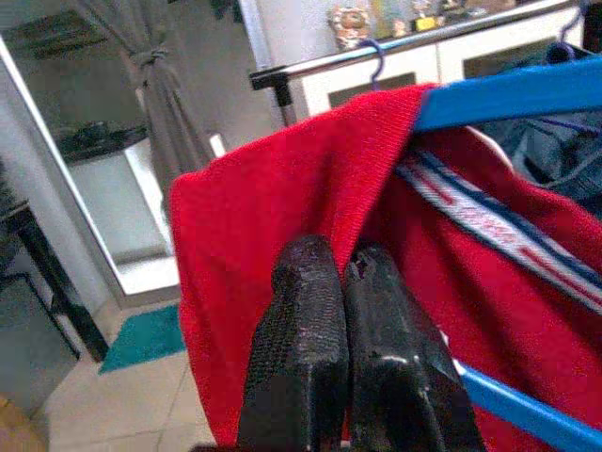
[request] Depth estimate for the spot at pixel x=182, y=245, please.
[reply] 13.1 centimeters
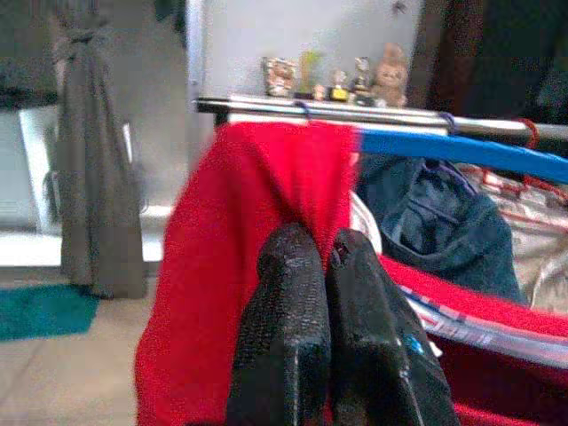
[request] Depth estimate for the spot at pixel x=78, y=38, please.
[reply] 108.8 centimeters
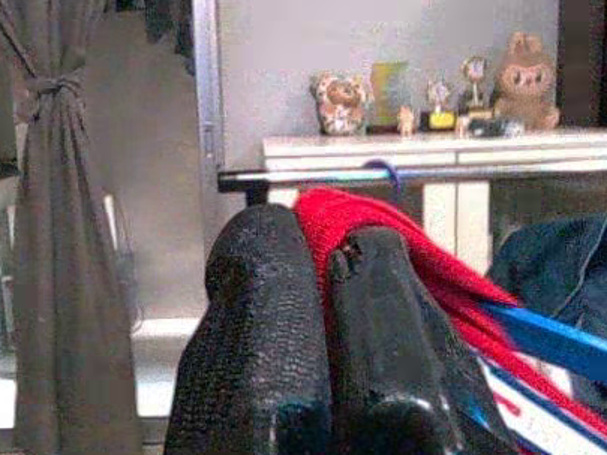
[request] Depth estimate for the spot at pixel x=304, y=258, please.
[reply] 7.7 centimeters
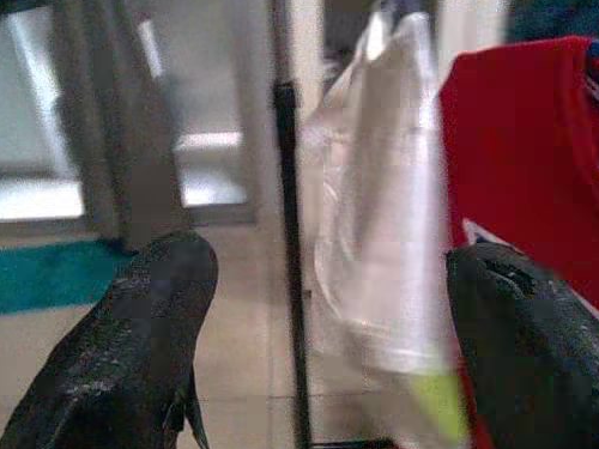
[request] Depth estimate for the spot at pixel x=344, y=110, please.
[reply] 51.9 centimeters
